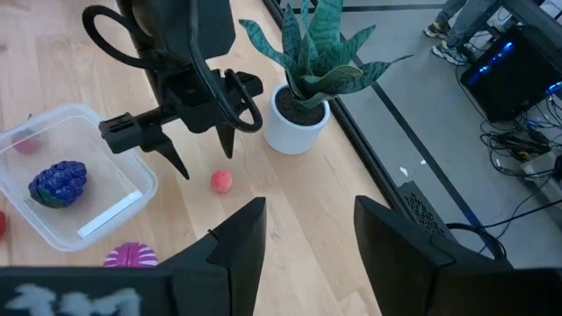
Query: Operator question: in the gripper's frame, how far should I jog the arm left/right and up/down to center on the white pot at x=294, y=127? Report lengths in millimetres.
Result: right by 6, down by 45
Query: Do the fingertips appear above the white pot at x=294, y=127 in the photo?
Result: no
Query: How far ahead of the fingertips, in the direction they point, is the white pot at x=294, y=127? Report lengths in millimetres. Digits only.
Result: 302
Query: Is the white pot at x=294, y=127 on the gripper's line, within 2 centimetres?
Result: no
